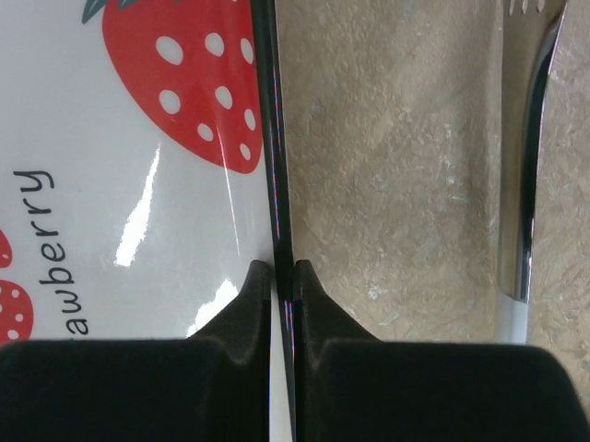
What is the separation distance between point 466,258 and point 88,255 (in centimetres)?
15.5

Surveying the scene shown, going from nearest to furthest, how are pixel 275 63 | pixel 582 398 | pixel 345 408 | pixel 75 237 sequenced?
pixel 345 408 → pixel 275 63 → pixel 75 237 → pixel 582 398

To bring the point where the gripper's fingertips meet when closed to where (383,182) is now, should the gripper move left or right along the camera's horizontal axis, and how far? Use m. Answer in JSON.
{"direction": "right", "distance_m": 0.038}

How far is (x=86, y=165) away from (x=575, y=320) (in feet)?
0.689

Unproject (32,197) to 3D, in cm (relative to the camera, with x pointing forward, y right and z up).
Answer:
(15.5, -10.4, 0.9)

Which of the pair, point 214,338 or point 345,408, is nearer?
point 345,408

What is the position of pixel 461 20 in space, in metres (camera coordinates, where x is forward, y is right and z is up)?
(0.131, 0.054, 0.066)

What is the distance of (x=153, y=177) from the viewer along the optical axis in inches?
5.93

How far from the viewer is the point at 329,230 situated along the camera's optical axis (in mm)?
160

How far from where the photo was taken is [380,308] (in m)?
0.173

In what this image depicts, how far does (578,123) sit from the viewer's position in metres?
0.140

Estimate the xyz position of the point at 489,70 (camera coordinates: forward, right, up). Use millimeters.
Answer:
(136, 66, 51)

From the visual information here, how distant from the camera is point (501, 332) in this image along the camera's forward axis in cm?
17.1

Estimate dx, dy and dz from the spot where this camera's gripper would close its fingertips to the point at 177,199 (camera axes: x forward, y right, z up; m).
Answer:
(0.004, -0.042, 0.026)

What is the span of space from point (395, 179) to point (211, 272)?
8.2 centimetres

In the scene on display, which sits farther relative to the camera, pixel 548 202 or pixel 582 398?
pixel 582 398

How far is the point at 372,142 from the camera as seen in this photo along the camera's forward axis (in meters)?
0.147

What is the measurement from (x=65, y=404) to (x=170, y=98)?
0.415ft

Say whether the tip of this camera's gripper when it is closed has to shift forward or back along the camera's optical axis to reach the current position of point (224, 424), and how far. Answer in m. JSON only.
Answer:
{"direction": "back", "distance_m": 0.105}

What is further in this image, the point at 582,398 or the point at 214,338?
the point at 582,398

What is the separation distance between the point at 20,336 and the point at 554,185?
23.5cm

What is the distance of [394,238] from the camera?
160mm

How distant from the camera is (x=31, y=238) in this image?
0.161 meters

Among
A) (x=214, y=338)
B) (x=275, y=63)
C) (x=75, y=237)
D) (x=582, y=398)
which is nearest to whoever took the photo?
(x=214, y=338)

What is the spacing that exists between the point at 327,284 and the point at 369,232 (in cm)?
2.9

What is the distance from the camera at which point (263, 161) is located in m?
0.148

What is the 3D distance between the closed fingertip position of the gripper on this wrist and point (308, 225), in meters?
0.022
